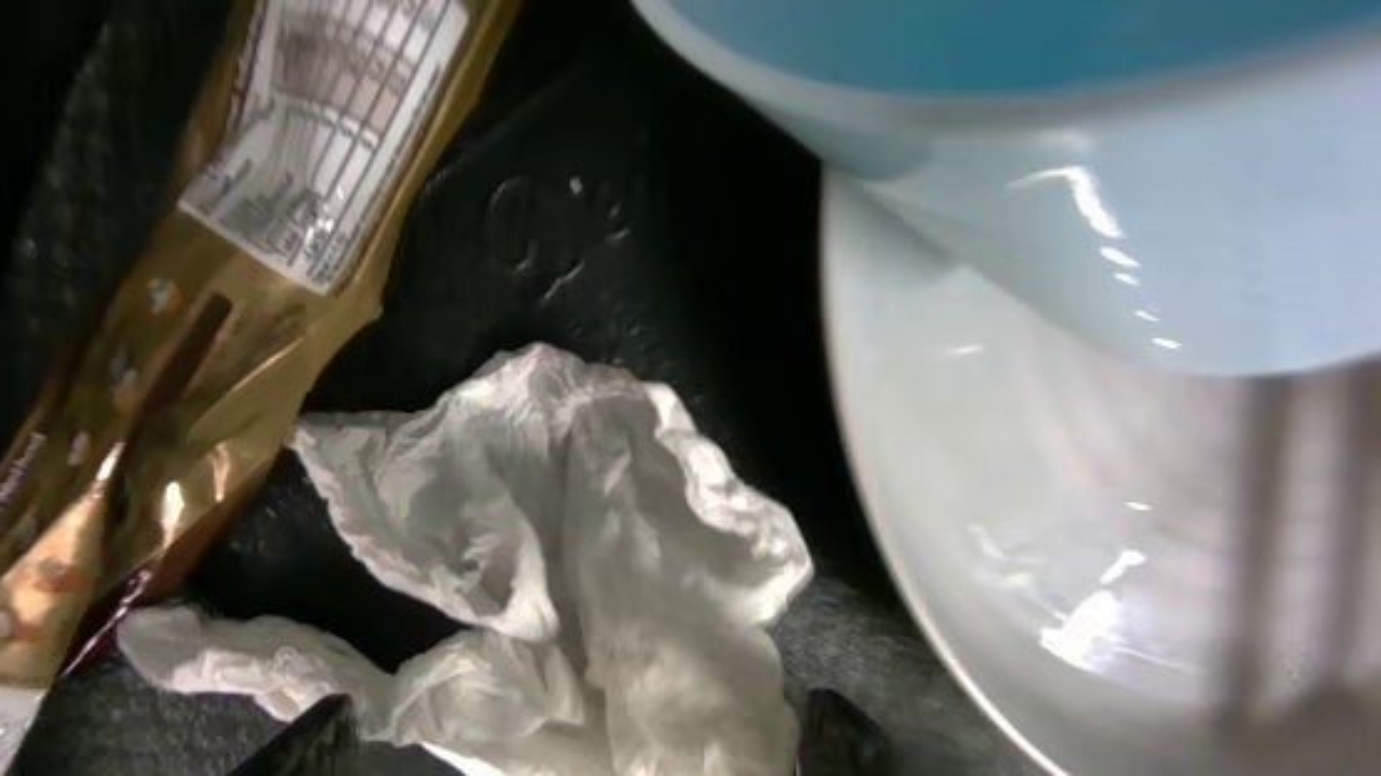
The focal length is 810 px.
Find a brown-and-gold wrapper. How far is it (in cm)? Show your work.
Pixel: (145, 446)
Edge pixels: (135, 266), (306, 391)
Size in the image = sqrt((306 - 135)^2 + (391 - 266)^2) = 212 px
Actual size ≈ 2.1 cm
Depth = focal length * actual size / size in the image = 810 * 2.1 / 212 = 8.0 cm
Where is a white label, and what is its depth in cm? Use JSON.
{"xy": [289, 195], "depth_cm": 7.6}
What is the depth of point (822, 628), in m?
0.127
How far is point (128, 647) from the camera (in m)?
0.102
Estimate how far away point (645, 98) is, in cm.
11.2
